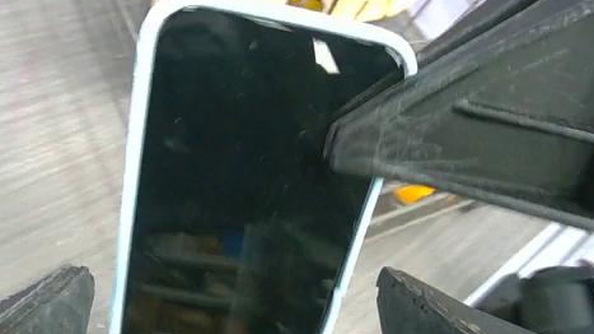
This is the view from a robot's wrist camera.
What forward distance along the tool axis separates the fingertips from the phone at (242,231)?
12 millimeters along the approach axis.
